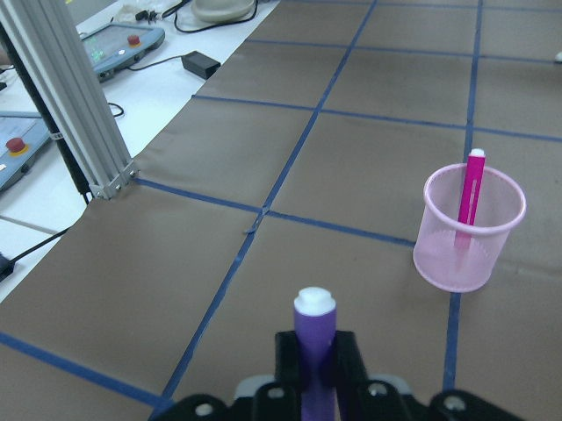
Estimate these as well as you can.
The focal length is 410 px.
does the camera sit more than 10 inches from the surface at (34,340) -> yes
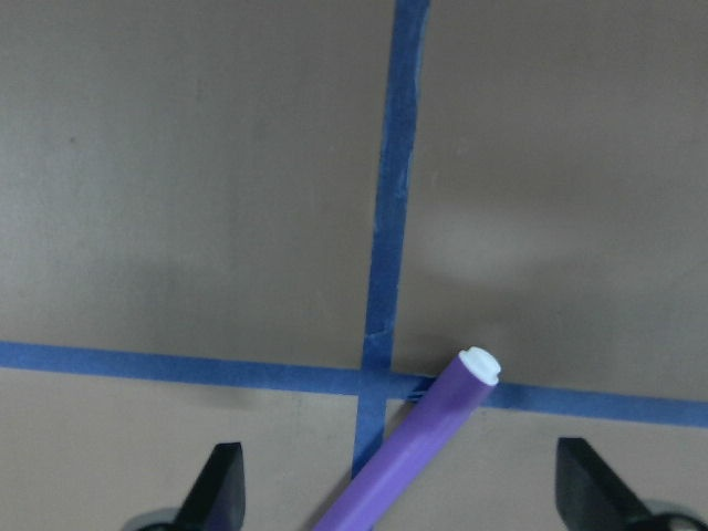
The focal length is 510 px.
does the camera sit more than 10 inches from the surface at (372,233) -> no
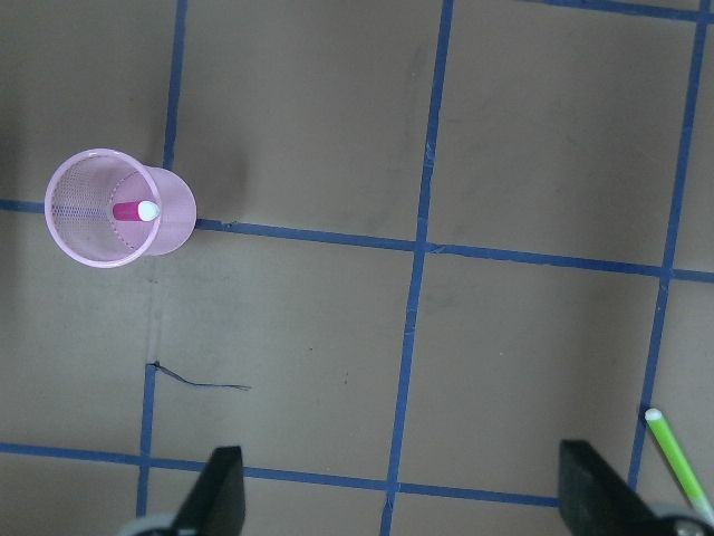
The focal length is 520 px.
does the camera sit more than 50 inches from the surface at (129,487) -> no
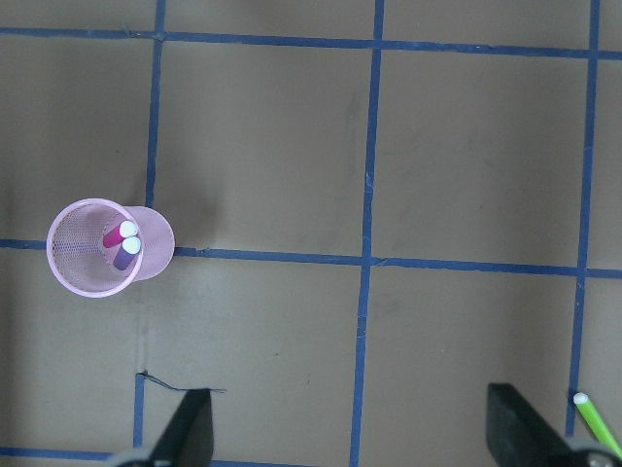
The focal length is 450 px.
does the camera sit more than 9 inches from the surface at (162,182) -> yes
